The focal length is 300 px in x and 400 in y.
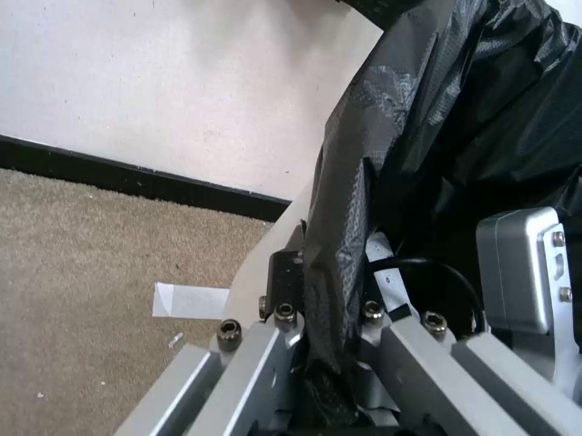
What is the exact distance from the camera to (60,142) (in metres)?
0.515

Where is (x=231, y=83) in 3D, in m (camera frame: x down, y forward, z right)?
(-0.178, 0.509, -0.102)

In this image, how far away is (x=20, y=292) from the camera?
43.3cm

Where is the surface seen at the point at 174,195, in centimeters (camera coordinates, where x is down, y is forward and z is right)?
(-4.1, 61.7, -24.4)

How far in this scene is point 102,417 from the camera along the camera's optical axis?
0.390 meters

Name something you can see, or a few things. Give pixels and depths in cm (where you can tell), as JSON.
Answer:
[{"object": "trash bag", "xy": [424, 133]}, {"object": "paper scrap", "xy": [191, 300], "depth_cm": 52.7}]

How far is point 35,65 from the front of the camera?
44.2 cm

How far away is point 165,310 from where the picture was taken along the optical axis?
49.9 cm

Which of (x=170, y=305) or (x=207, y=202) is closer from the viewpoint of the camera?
(x=170, y=305)

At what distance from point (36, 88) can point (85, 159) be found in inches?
4.27

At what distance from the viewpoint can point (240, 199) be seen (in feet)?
2.117

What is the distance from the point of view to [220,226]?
0.647 m

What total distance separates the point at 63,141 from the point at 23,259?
162mm

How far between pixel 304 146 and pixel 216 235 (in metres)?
0.233

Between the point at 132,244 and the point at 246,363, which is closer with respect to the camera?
the point at 246,363

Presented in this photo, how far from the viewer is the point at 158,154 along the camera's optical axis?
562 mm

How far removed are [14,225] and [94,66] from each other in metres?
0.239

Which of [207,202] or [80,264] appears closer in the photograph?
[80,264]
